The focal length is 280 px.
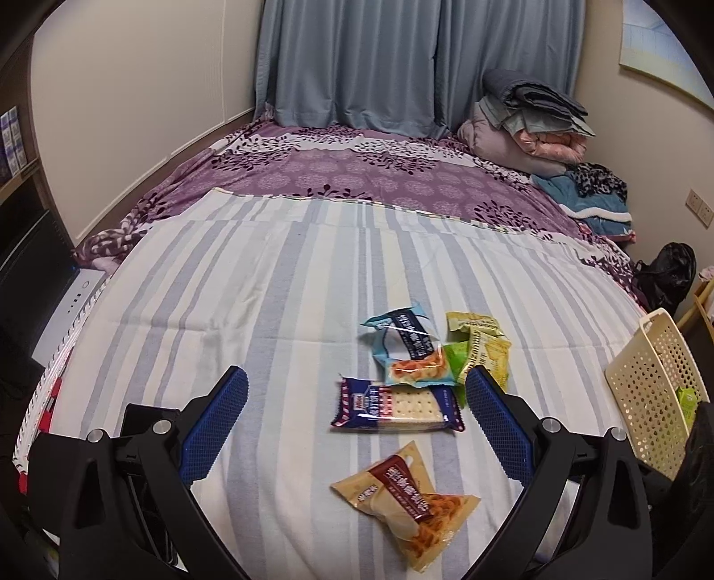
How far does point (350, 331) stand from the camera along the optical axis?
0.31 meters

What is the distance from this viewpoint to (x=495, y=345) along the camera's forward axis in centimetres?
26.3

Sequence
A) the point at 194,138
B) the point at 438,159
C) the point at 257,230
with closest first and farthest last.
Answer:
the point at 257,230
the point at 194,138
the point at 438,159

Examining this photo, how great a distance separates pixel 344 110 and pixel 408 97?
340 millimetres

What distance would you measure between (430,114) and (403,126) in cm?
16.0

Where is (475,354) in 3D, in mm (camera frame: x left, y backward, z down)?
(-122, -255, 63)

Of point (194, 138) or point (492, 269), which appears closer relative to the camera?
point (492, 269)

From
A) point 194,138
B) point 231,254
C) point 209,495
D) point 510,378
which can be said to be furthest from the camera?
point 194,138

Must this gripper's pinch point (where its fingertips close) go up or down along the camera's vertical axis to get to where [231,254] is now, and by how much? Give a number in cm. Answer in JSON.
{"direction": "up", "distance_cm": 9.4}

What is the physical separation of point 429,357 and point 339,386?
94 mm

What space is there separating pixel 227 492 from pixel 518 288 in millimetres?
479

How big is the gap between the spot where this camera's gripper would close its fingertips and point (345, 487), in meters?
0.13

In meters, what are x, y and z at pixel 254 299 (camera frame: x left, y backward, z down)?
(0.127, -0.334, 0.008)

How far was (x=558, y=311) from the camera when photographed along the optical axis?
0.36m

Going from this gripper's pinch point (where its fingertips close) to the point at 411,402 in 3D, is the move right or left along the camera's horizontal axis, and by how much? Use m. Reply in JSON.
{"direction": "right", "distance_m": 0.053}

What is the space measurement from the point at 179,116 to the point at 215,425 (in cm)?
96.8

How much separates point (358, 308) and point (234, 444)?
21.1 centimetres

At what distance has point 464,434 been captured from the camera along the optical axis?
0.23 metres

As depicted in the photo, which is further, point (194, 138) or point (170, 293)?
point (194, 138)

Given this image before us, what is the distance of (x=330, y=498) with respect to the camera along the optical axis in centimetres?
18.0

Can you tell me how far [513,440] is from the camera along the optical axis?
6.5 cm

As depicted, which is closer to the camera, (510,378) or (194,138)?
(510,378)

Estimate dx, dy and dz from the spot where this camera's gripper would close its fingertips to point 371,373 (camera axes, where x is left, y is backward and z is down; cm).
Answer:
(-1.8, -14.4, 4.9)

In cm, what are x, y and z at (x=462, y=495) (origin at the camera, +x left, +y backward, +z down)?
(-9.7, -18.3, 18.2)

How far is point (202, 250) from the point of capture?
0.40 meters

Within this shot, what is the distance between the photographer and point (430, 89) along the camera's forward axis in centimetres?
105.3

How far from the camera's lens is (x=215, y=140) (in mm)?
902
